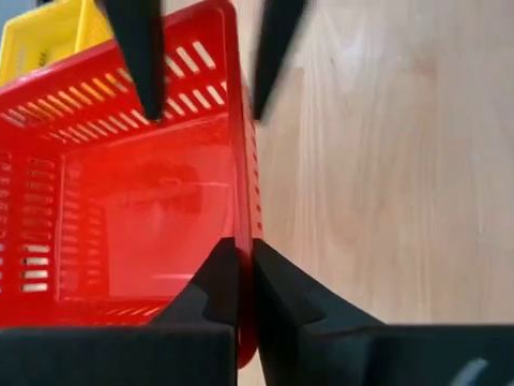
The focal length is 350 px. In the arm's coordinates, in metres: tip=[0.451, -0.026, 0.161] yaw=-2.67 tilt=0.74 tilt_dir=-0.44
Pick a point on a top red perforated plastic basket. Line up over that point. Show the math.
Top red perforated plastic basket: pixel (97, 196)
Where the gripper would land: (339, 265)
Offset right in the image ≈ -0.111 m
Offset up in the image ≈ 0.039 m
Image right, in the arm's axes = (cos(yaw), sin(yaw)) = (cos(-2.67), sin(-2.67)) = (-0.891, -0.454)
Image up, in the arm's axes = (-sin(yaw), cos(yaw)) = (0.454, -0.891)
Move = offset right × image right + offset up × image up = -0.111 × (-0.891, -0.454) + 0.039 × (0.454, -0.891) = (0.117, 0.016) m
Target = tip + move = (0.451, -0.026) + (0.117, 0.016) = (0.568, -0.010) m
Length of the move = √(0.117² + 0.016²) = 0.118 m
Lined up to begin with (within 0.02 m)? 0.118 ≥ 0.02, so no
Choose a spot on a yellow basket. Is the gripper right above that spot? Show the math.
Yellow basket: pixel (57, 30)
Where the gripper would land: (339, 265)
Offset right in the image ≈ -0.290 m
Offset up in the image ≈ 0.275 m
Image right, in the arm's axes = (cos(yaw), sin(yaw)) = (cos(-2.67), sin(-2.67)) = (-0.891, -0.454)
Image up, in the arm's axes = (-sin(yaw), cos(yaw)) = (0.454, -0.891)
Move = offset right × image right + offset up × image up = -0.290 × (-0.891, -0.454) + 0.275 × (0.454, -0.891) = (0.383, -0.113) m
Target = tip + move = (0.451, -0.026) + (0.383, -0.113) = (0.834, -0.139) m
Length of the move = √(0.383² + (-0.113)²) = 0.399 m
Lined up (within 0.02 m)? 0.399 ≥ 0.02, so no
